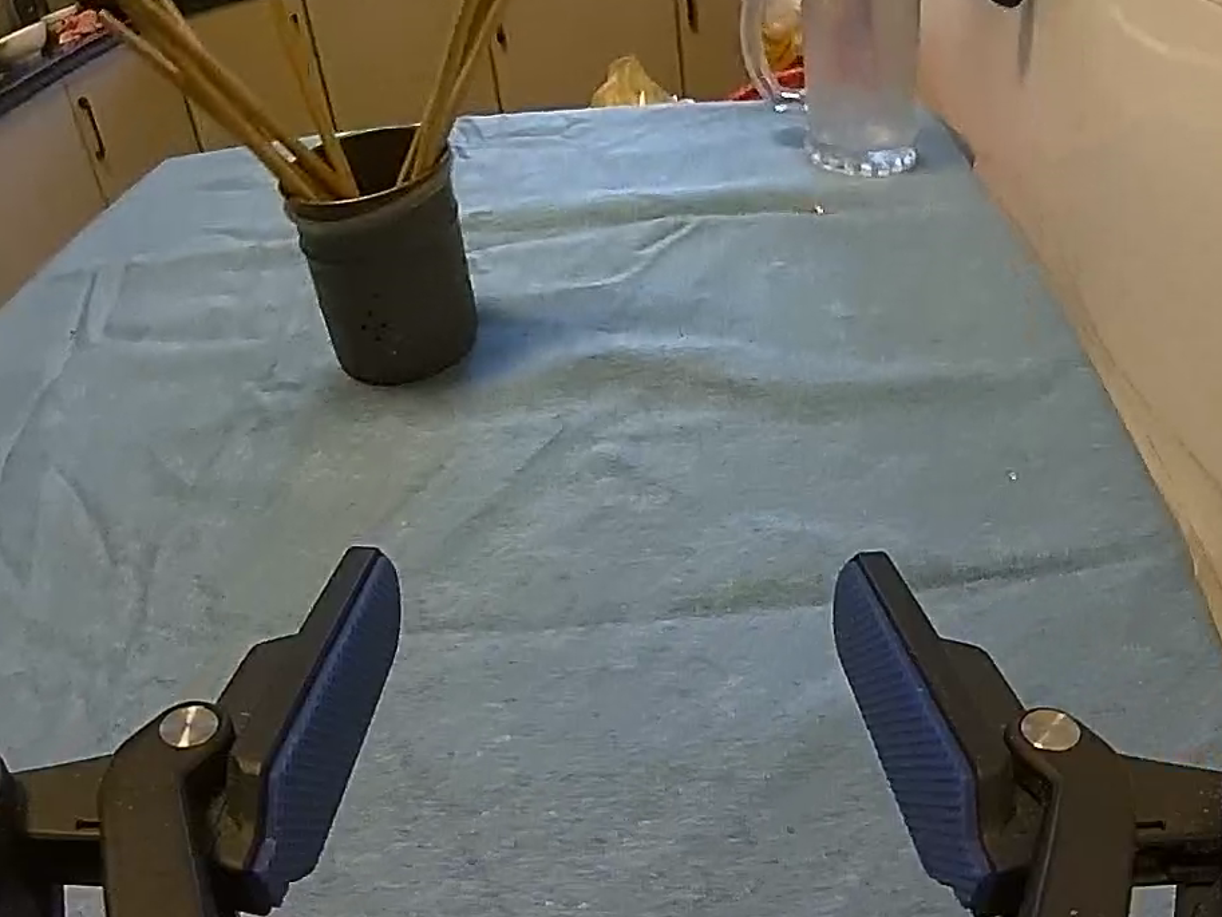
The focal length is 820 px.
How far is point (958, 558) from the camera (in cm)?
26.7
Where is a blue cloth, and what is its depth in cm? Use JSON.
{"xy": [617, 900], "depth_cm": 18.5}
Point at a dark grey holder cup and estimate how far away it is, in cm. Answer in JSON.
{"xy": [387, 253], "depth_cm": 34.6}
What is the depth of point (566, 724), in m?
0.23
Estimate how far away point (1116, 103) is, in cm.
49.8
